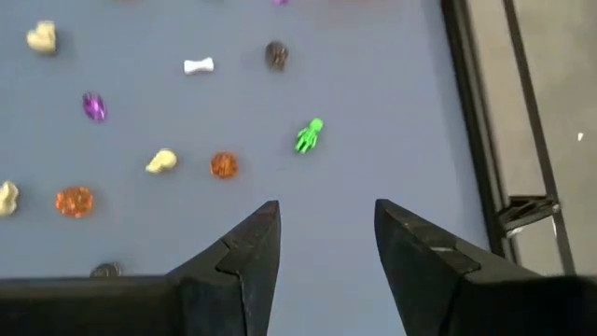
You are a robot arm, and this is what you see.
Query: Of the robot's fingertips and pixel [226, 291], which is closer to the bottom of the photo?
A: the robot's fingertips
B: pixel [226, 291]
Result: B: pixel [226, 291]
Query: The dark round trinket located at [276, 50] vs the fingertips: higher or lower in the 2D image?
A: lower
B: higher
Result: B: higher
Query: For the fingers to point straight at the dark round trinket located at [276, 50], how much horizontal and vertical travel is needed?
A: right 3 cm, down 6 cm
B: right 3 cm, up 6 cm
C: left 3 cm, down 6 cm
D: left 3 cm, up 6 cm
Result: D: left 3 cm, up 6 cm
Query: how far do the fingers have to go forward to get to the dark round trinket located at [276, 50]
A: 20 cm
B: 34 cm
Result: A: 20 cm
